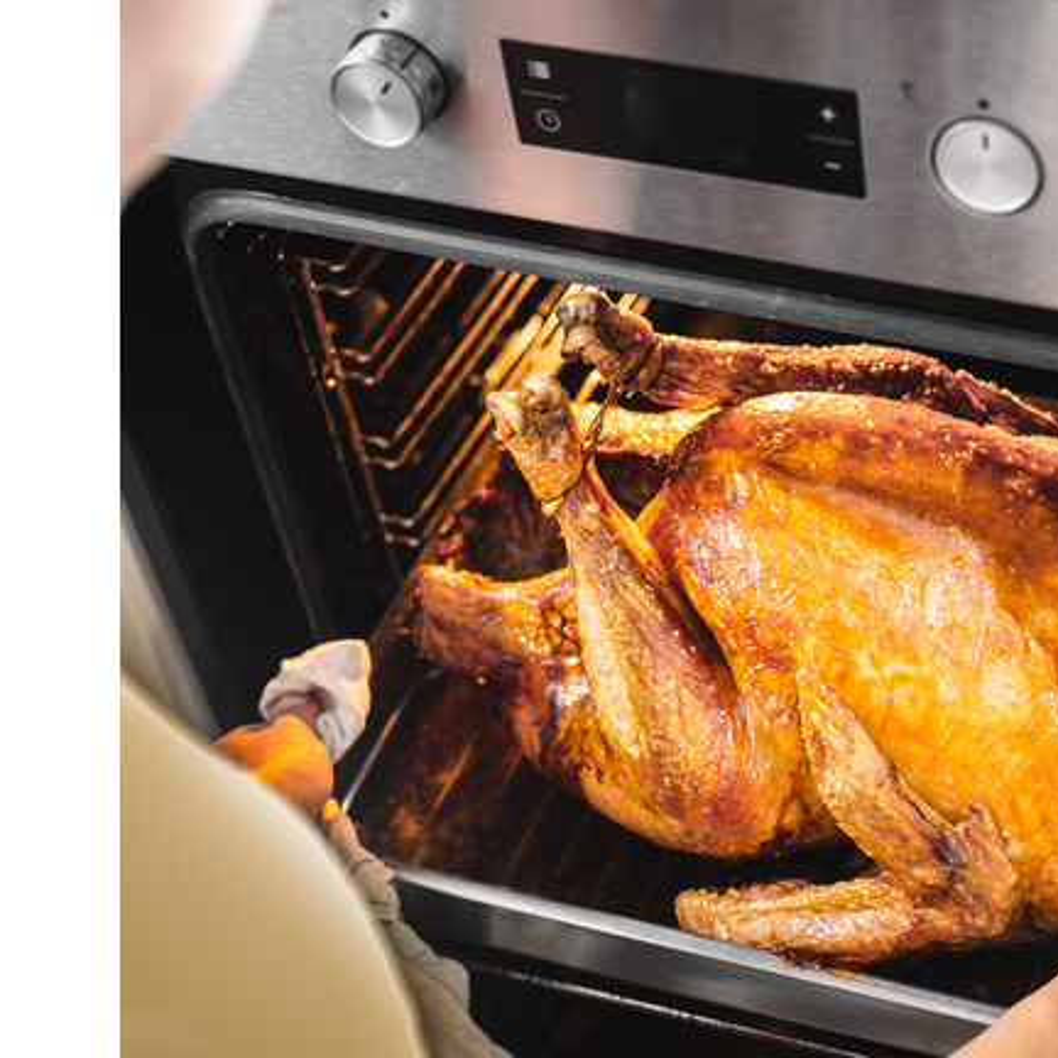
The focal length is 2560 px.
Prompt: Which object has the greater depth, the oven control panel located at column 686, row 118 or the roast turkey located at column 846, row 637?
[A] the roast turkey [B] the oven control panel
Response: [A] the roast turkey

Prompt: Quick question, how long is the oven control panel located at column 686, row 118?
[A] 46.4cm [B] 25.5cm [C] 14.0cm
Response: [C] 14.0cm

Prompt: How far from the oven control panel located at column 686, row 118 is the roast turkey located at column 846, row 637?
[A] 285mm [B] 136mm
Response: [A] 285mm

